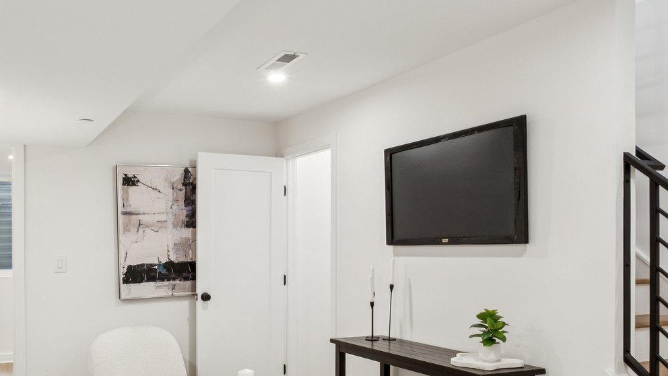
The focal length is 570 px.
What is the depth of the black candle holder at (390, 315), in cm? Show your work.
Edges: (394, 284), (389, 341)
Actual span ≈ 33.8 cm
Span in pixels = √((394 - 389)² + (341 - 284)²) = 57 px
Distance from the camera = focal length · actual span / span in pixels = 570 · 33.8 / 57 = 338.0 cm
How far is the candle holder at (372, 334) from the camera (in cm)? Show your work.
Edges: (373, 298), (367, 340)
Actual span ≈ 25.8 cm
Span in pixels = √((373 - 367)² + (340 - 298)²) = 42 px
Distance from the camera = focal length · actual span / span in pixels = 570 · 25.8 / 42 = 350.1 cm
